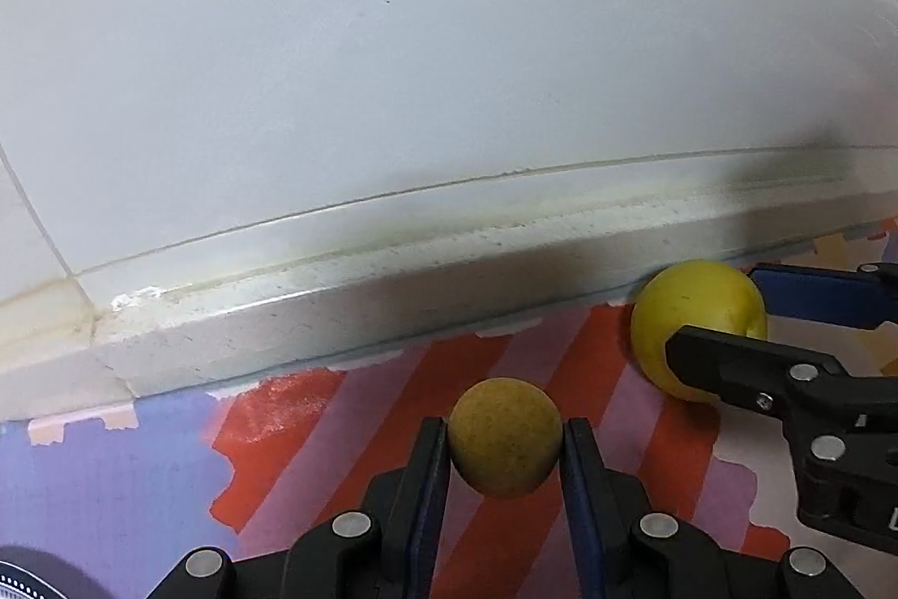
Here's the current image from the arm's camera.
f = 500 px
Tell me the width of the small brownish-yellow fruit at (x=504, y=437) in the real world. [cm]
Approximately 2.6 centimeters.
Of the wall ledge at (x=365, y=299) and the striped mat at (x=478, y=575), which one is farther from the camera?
It's the wall ledge.
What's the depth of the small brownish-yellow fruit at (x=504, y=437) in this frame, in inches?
Maybe 4.2 inches.
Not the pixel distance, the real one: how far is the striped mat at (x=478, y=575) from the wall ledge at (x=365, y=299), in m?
The distance is about 0.092 meters.
